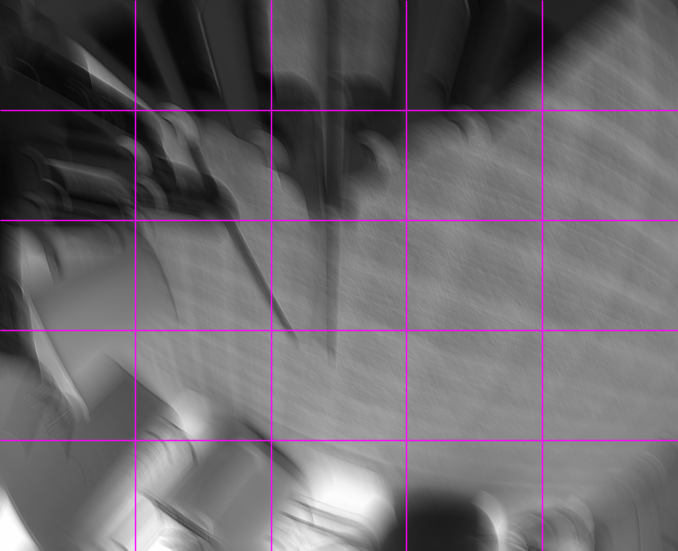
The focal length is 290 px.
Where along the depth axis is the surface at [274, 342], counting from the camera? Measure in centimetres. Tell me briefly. 21.8 centimetres.
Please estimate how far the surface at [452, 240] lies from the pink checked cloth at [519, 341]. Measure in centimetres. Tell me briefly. approx 7.7 centimetres
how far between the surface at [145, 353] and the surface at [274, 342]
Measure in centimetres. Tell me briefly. approx 24.6 centimetres
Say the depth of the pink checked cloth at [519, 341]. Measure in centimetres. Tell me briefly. About 14.9 centimetres.
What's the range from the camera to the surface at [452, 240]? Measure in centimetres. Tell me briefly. 14.3 centimetres.
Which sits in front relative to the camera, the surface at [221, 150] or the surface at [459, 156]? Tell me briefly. The nearer one is the surface at [459, 156].
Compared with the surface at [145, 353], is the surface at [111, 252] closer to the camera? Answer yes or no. yes
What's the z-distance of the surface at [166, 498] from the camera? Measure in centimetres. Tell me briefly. It's 21.1 centimetres away.
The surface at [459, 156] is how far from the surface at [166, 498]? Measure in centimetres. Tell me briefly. Around 40.2 centimetres, point to point.
